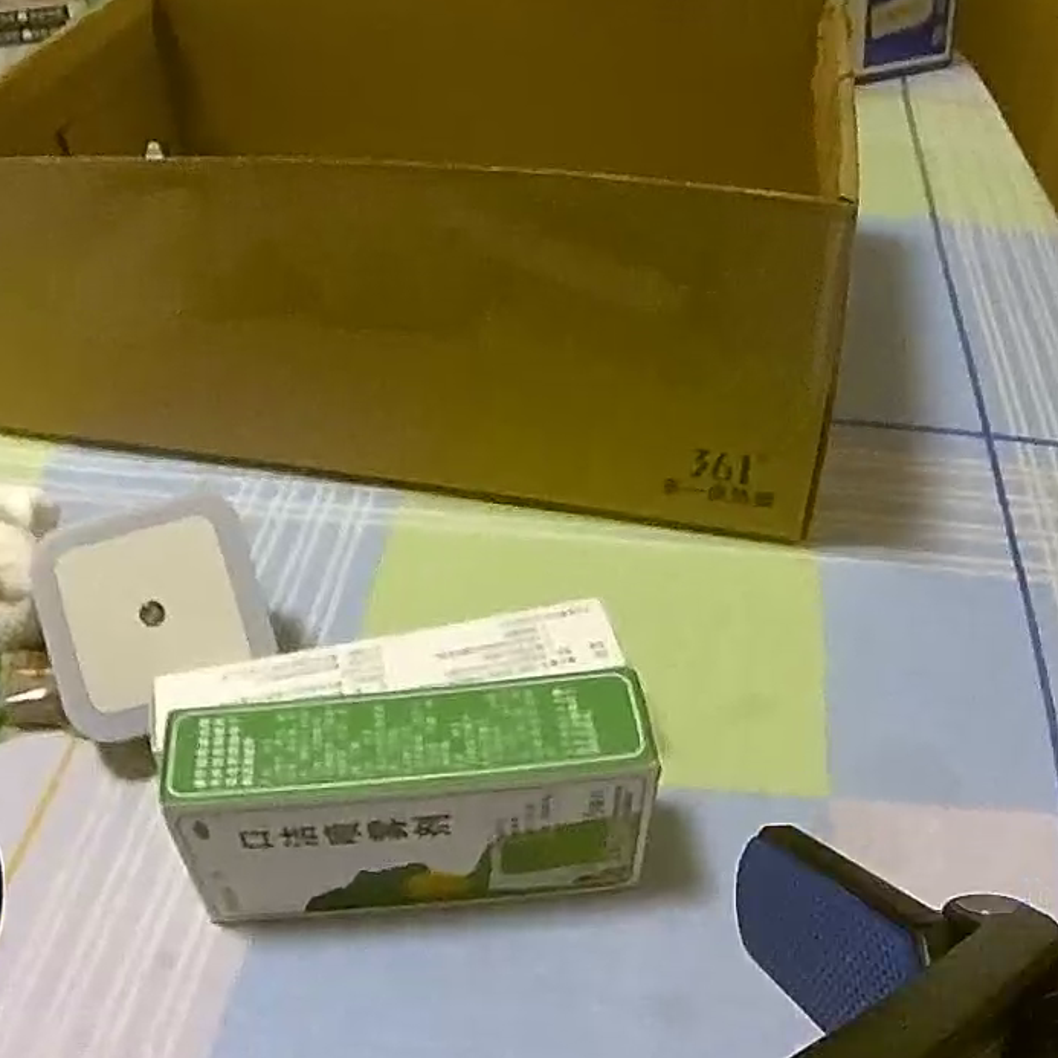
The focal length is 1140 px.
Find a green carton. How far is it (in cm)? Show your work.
Pixel: (411, 780)
Endpoints: (163, 818), (655, 736)
Span in the image = √((655 - 163)² + (818 - 736)²) = 499 px
Real span ≈ 11.5 cm
Distance from the camera = focal length · real span / span in the image = 1140 · 11.5 / 499 = 26.3 cm
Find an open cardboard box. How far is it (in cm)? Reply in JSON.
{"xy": [388, 299], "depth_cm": 34.9}
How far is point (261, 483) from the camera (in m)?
0.423
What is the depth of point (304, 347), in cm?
37.4
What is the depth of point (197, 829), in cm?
26.0
